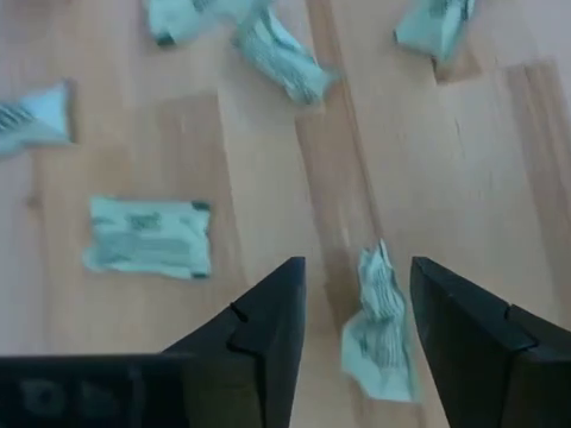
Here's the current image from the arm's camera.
### Should the hand be moved left or right to match up with the pale green Stevia sachet @ (150, 233)? Reply in plain English.
The pale green Stevia sachet @ (150, 233) lies to the gripper's left.

### Would moving the gripper 0.023m in its pointing direction leave it still before the pale green Stevia sachet @ (150, 233)?
yep

